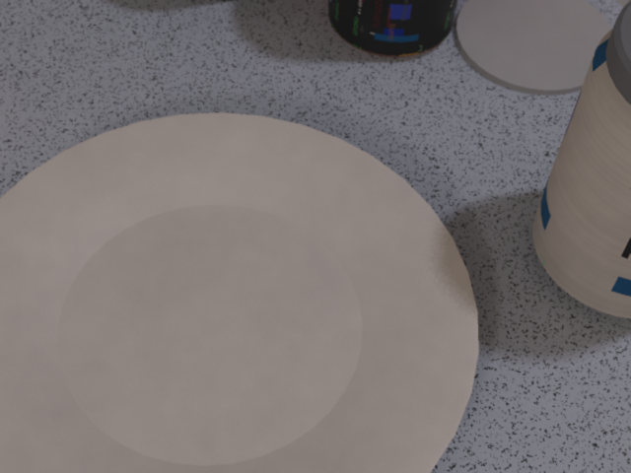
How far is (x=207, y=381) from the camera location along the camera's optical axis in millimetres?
420

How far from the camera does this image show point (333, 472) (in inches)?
15.38

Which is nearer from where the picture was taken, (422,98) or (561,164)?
(561,164)

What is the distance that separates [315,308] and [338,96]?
5.60 inches

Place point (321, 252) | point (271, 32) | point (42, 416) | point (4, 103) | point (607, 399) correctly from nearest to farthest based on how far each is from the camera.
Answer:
1. point (42, 416)
2. point (607, 399)
3. point (321, 252)
4. point (4, 103)
5. point (271, 32)

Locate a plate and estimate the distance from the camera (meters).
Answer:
[228, 306], 0.444 meters

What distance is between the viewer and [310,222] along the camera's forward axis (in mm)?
473

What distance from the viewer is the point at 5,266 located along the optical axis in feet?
1.449

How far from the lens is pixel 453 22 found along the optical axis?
1.839ft

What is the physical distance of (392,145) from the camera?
0.513 metres

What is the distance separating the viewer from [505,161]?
510 mm

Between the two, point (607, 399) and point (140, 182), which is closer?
point (607, 399)

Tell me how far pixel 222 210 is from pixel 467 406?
15.2 centimetres

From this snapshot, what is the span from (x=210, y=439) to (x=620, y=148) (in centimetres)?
20.4

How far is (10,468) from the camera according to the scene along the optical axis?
1.255 ft

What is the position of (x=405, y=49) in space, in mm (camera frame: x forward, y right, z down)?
(544, 51, -105)

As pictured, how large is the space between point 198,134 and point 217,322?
0.107 metres

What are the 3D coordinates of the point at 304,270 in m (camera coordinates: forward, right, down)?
(0.458, -0.005, 0.016)
